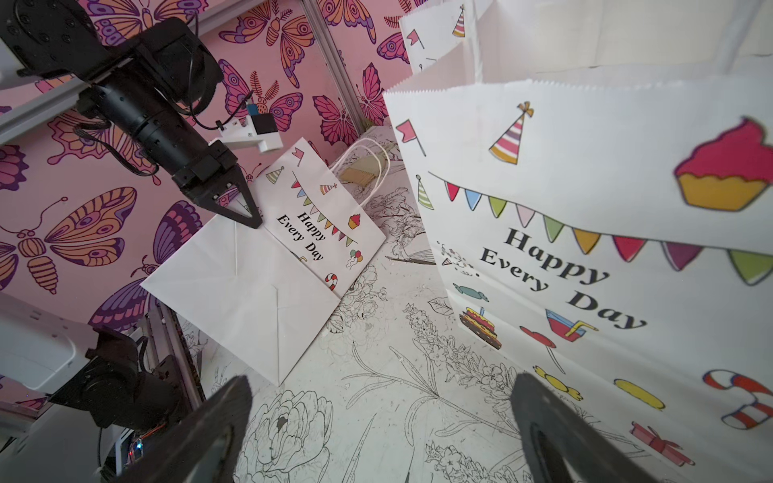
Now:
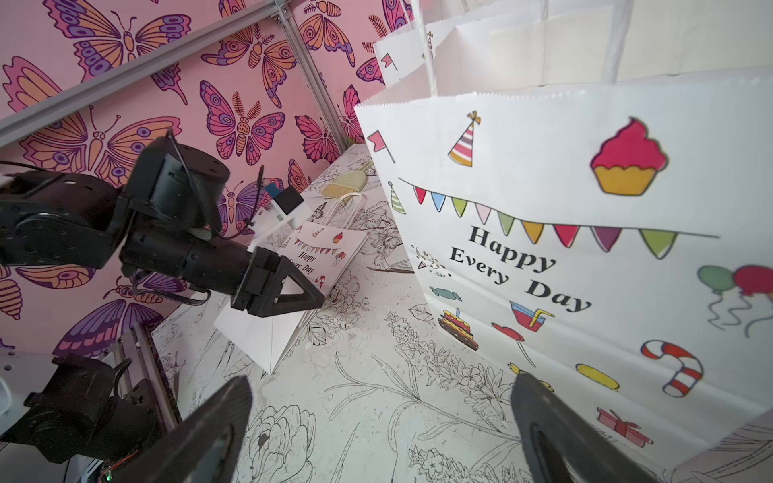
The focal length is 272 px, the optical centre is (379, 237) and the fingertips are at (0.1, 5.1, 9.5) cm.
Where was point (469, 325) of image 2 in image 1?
[494, 324]
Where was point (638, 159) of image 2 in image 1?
[744, 168]
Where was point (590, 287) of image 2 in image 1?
[648, 305]
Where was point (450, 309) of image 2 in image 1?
[474, 307]
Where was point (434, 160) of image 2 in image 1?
[472, 155]
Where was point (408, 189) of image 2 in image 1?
[438, 184]
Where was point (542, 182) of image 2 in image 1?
[604, 187]
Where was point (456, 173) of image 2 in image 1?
[497, 170]
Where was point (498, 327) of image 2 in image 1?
[527, 331]
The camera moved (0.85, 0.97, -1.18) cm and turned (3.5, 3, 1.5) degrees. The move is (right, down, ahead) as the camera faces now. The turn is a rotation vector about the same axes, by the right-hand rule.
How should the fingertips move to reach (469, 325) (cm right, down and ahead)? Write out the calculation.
In image 1: (494, 324)
Lens distortion: small
With the camera's turn undone = (494, 324) rotated by (-3.5, -3, -1.5) degrees = (482, 338)
Disparity in x = 482 − 469 = 13 px
Pixels from centre = 482 − 379 = 103 px
Depth = (focal length × move right − pixels from centre × move ahead) ÷ disparity = (272 × 0.85 − 103 × (-1.18)) ÷ 13 = (231.2 − (-121.54)) ÷ 13 = 352.74 ÷ 13 = 27.1 cm
Right of the camera ≈ 9.0 cm
Down from the camera ≈ 8.2 cm
Offset = (right, down, depth) − fingertips = (9.0, 8.2, 27.1) − (0.1, 5.1, 9.5) = (8.9, 3.1, 17.6) cm
Between the fingers? no
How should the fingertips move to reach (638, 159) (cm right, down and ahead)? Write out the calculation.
In image 1: (744, 168)
Lens distortion: small
With the camera's turn undone = (744, 168) rotated by (-3.5, -3, -1.5) degrees = (701, 181)
Disparity in x = 701 − 638 = 63 px
Pixels from centre = 701 − 379 = 322 px
Depth = (focal length × move right − pixels from centre × move ahead) ÷ disparity = (272 × 0.85 − 322 × (-1.18)) ÷ 63 = (231.2 − (-379.96)) ÷ 63 = 611.16 ÷ 63 = 9.7 cm
Right of the camera ≈ 9.3 cm
Down from the camera ≈ -2.6 cm
Offset = (right, down, depth) − fingertips = (9.3, -2.6, 9.7) − (0.1, 5.1, 9.5) = (9.2, -7.7, 0.2) cm
Between the fingers? no
